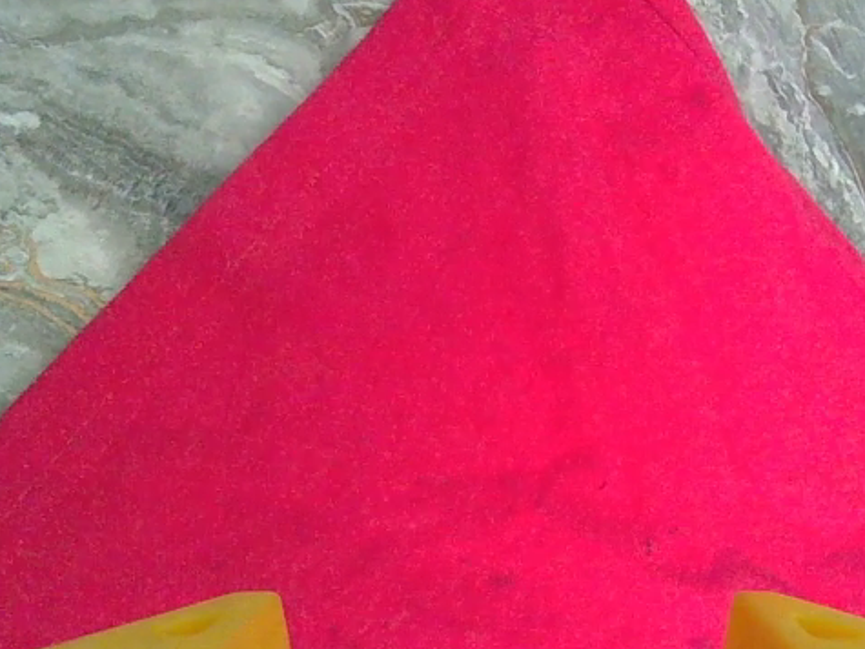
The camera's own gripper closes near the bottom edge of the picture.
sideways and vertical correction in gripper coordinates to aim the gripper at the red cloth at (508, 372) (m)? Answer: Right 0.001 meters, then down 0.020 meters
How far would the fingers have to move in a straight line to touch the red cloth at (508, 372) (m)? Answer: Around 0.119 meters
